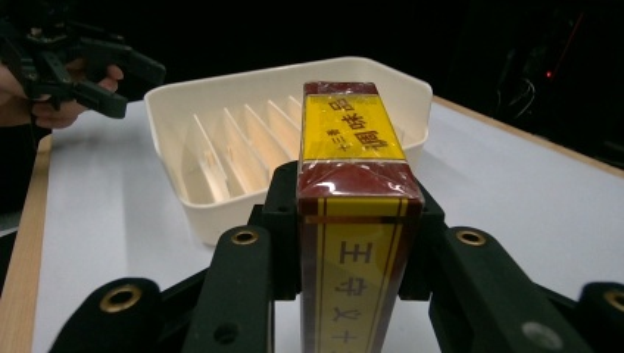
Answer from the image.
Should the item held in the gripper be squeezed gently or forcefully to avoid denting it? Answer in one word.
Gently

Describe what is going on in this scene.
A black gripper holds a dark red and yellow package with Chinese writing on it above a white tabletop. Behind it sits a cream-coloured container with upright dividers. At the left, a hand is next to another black gripper-like device, and the background is dark.

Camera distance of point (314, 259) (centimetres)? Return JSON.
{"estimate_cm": 7.6}

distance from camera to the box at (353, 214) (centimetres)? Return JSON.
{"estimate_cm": 6.8}

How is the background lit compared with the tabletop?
The background is very dark, while the tabletop is much brighter.

